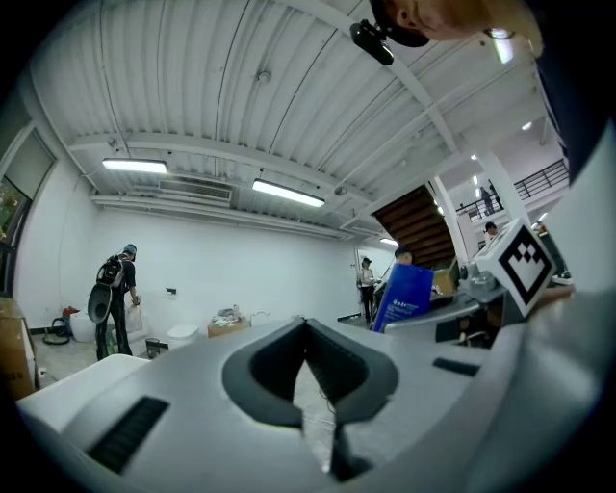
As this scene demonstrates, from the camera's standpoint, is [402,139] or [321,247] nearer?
[402,139]

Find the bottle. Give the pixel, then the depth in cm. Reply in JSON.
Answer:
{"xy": [404, 298], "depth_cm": 14.3}

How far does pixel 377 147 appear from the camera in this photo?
1679mm

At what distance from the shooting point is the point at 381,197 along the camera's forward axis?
238.5 centimetres

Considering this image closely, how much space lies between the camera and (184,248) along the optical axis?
2.258 metres

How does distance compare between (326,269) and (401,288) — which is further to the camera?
(326,269)

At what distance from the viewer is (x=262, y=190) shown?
76.34 inches

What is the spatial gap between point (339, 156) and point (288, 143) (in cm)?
74.1

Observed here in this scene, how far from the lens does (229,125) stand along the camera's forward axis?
4.180ft

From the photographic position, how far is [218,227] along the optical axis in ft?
8.837

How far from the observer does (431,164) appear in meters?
1.570

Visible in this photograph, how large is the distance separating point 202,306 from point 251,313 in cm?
92.2

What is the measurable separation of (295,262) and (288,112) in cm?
278.9

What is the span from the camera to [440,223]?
8.422 feet

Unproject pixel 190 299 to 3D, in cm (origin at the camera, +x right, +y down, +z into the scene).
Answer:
(-207.4, 96.6, 208.7)

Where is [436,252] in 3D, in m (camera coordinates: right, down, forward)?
(3.439, 0.182, 3.073)

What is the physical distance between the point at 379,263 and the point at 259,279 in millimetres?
4112
